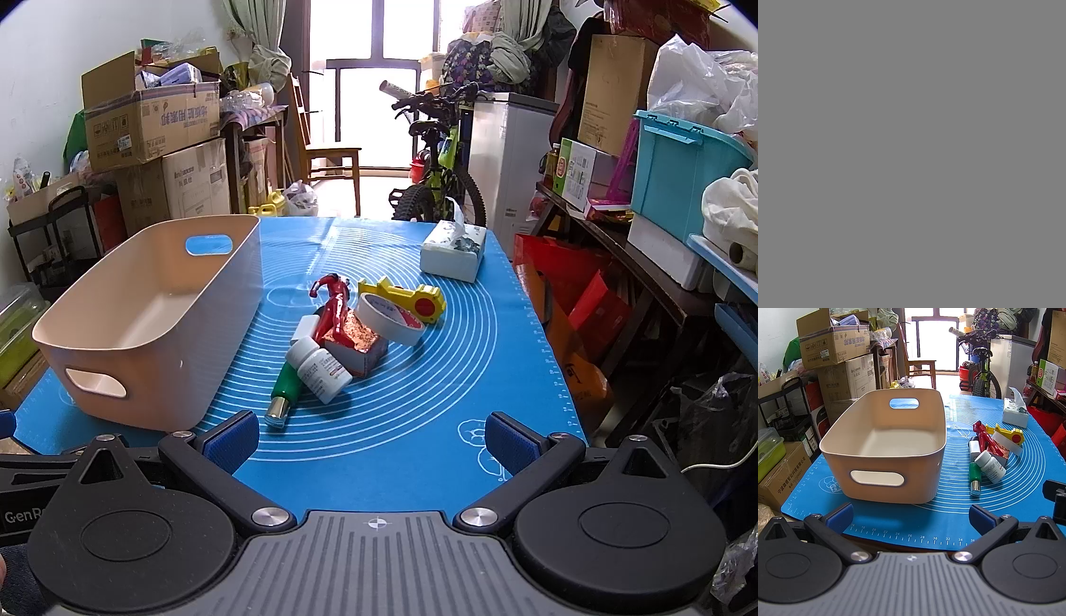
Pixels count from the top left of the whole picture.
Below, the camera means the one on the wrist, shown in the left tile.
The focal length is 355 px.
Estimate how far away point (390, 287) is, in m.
0.444
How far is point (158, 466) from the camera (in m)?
0.076
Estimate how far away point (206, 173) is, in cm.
107.8
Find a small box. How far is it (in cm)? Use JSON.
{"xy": [363, 351], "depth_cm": 34.3}
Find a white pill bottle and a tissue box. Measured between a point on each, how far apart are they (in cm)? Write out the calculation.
White pill bottle: at (322, 372), depth ≈ 31.1 cm
Tissue box: at (455, 251), depth ≈ 51.1 cm
Gap in the image plane ≈ 22.8 cm
Depth gap = 51.1 - 31.1 = 20.0 cm
Distance = √(gap in the image plane² + depth gap²) = √(22.8² + 20.0²) = 30.3 cm
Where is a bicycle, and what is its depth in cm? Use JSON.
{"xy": [441, 176], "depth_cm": 108.0}
